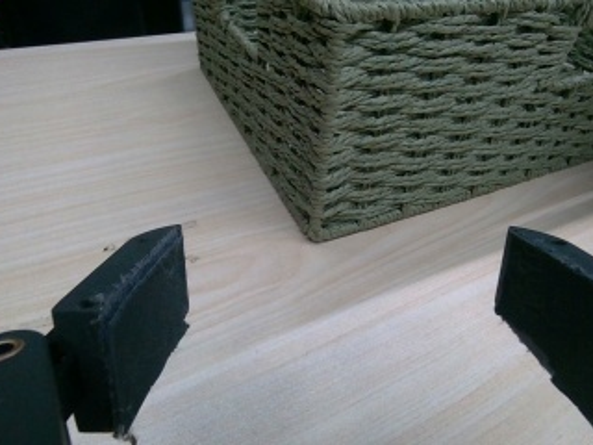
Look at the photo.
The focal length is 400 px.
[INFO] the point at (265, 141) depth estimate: 26.1 cm
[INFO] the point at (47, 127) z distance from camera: 30.7 cm
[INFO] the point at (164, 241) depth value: 9.0 cm
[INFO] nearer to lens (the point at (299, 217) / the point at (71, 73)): the point at (299, 217)
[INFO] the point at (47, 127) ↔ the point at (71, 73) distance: 9.2 cm
